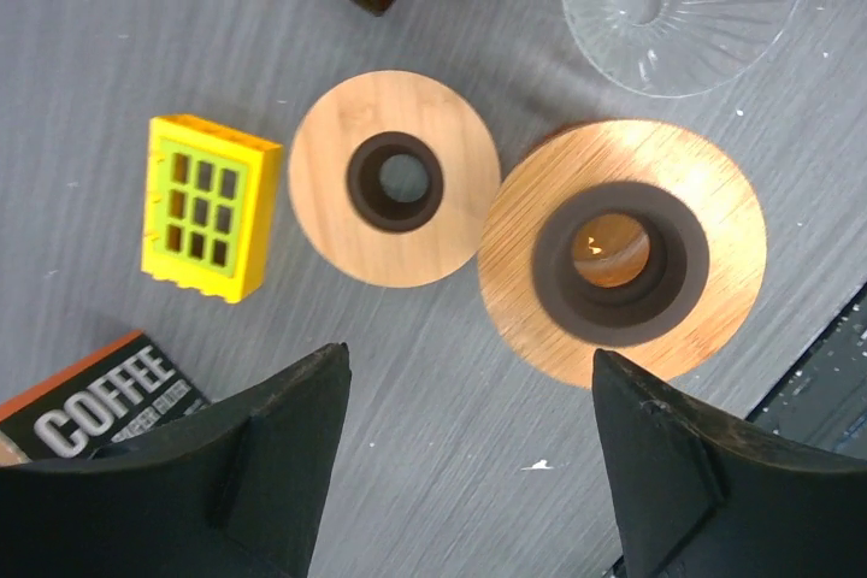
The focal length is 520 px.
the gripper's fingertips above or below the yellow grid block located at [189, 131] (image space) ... below
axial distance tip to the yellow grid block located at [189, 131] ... 172 mm
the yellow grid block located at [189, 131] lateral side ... left
